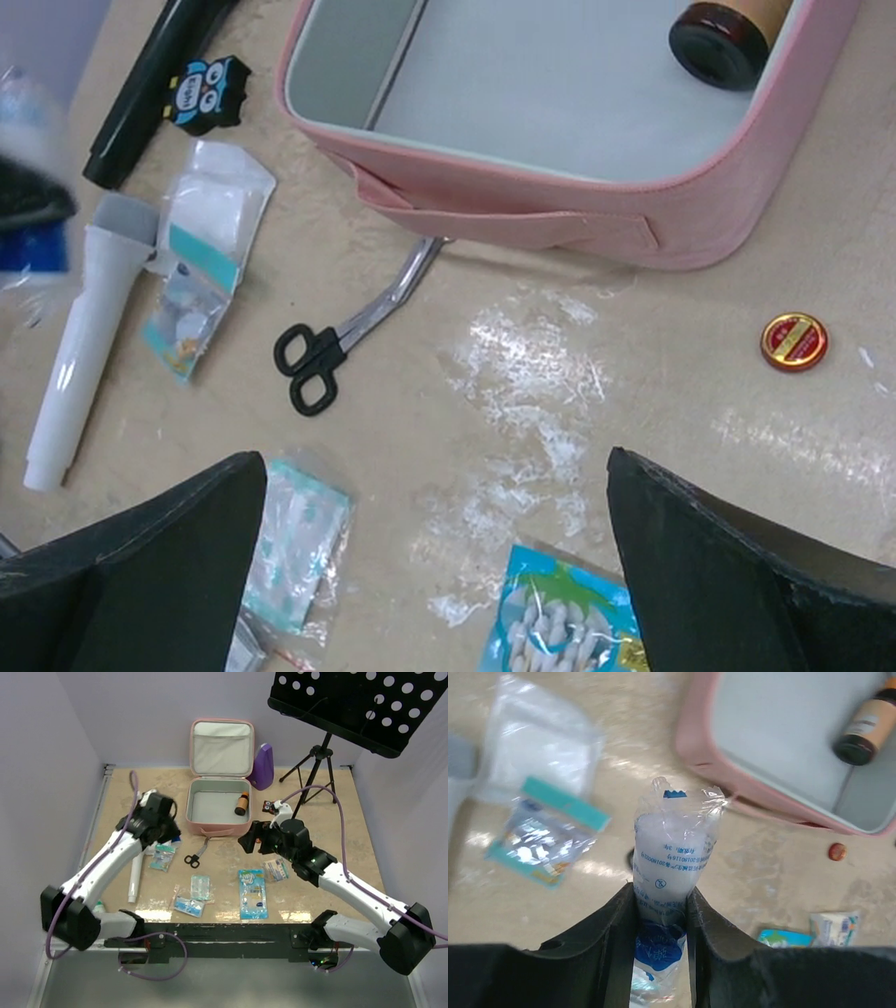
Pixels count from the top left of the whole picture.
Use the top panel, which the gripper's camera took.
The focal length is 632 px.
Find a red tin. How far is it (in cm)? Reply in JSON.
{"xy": [794, 339], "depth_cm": 27.1}
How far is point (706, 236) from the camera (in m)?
0.269
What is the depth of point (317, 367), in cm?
39.2
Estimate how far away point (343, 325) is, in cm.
39.2
